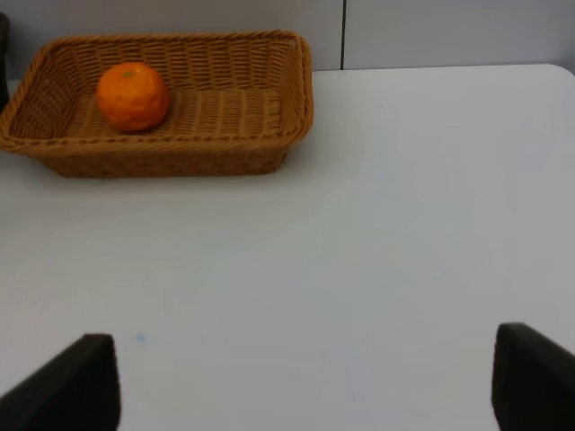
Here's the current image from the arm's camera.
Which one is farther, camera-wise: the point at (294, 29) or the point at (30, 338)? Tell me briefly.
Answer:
Farther: the point at (294, 29)
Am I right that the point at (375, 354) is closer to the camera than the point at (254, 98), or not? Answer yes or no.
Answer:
Yes.
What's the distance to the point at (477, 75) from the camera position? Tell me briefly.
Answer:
The camera is 66.2 cm from the point at (477, 75).
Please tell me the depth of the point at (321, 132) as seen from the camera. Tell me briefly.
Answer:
60.0 cm or so.
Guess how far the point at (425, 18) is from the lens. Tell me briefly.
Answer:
Somewhere near 62.6 cm.
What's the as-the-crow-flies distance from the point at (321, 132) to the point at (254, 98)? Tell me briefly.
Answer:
Looks like 9.3 cm.
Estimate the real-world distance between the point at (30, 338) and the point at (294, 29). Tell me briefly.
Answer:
Close to 42.8 cm.
